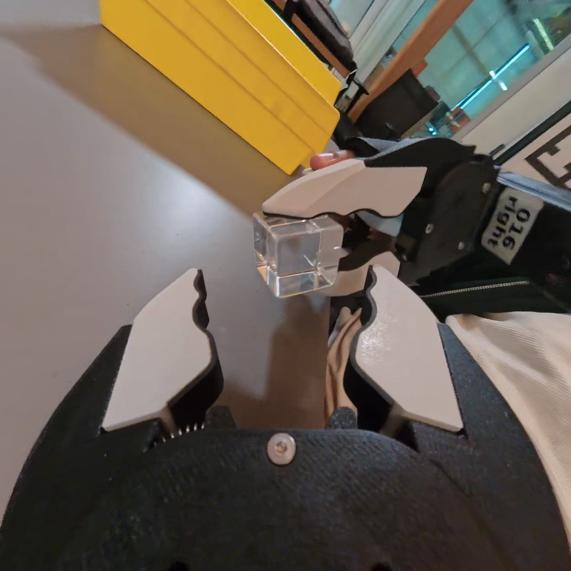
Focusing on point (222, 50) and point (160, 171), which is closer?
point (160, 171)

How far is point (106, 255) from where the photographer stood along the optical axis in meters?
0.151

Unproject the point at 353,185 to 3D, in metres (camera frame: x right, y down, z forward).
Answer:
(0.035, -0.052, 0.124)

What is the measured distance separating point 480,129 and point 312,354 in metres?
4.074

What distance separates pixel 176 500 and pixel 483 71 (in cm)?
703.4

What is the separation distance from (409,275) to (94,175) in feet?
0.794

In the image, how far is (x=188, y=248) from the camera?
0.625ft

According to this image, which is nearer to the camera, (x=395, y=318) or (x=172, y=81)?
(x=395, y=318)

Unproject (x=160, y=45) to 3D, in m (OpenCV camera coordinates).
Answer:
(-0.141, -0.270, 0.270)

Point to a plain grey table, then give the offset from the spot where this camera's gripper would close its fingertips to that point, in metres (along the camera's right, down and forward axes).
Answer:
[93, 216], offset (-0.126, -0.037, 0.015)

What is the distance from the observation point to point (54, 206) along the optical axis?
0.148m

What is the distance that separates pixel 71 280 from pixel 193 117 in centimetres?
25.0

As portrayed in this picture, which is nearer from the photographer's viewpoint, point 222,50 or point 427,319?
point 427,319

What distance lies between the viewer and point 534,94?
2.537 m

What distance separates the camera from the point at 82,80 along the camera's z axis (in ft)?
0.695

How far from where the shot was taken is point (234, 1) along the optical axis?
36.5 centimetres

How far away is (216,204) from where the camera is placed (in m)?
0.235

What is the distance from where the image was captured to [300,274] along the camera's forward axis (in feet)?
0.418
